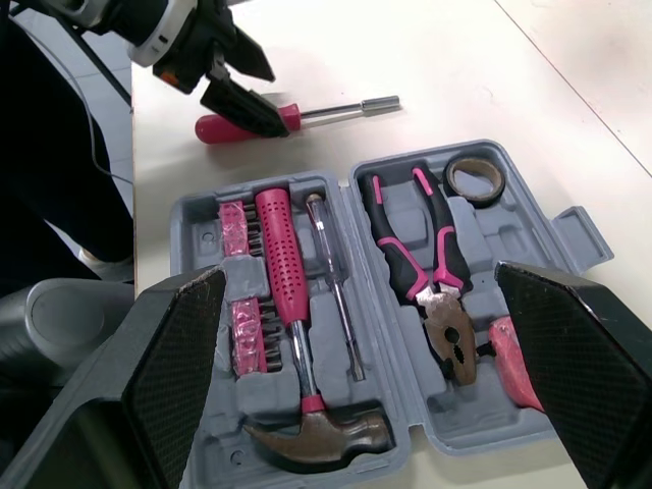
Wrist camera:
When point [285, 206] and point [332, 473] are compared by camera distance, the farther is point [285, 206].
The range from the camera to point [209, 53] is 10.4 inches.
Point [395, 185] appears at a camera distance of 11.5 inches.
Between point [258, 115] and point [209, 53], the distance is 2.1 inches.
Of the pair point [618, 405] and point [258, 115], the one farther out is point [258, 115].
In the real scene, point [395, 185] and point [590, 414] are separated by 9.3 inches, point to point.
The scene depth at point [590, 414] is 2.7 inches.
A straight line from point [285, 206] to point [618, 405] would be 9.3 inches long.
